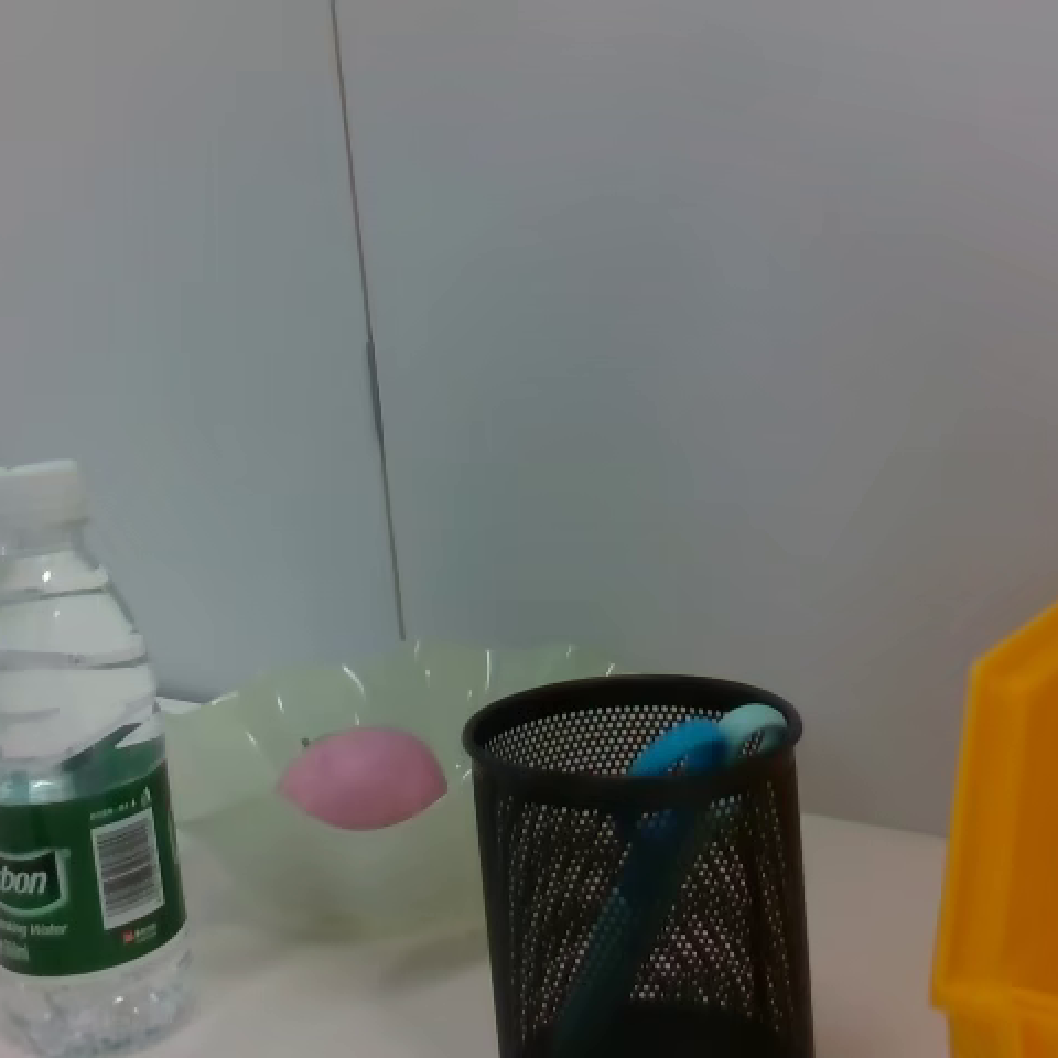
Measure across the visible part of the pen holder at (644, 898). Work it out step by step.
True size ~ 7.5 cm
Opposite edges: (483, 875), (801, 864)
Size in pixels = sqrt((801 - 483)**2 + (875 - 864)**2) = 318 px
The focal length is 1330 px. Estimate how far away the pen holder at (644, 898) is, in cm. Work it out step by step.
Depth = focal length * true size / size in pixels = 1330 * 7.5 / 318 = 31.4 cm
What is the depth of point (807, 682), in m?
0.52
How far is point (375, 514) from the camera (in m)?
0.67
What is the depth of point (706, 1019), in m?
0.31
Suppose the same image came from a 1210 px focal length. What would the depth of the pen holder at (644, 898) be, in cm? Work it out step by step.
Depth = focal length * true size / size in pixels = 1210 * 7.5 / 318 = 28.5 cm
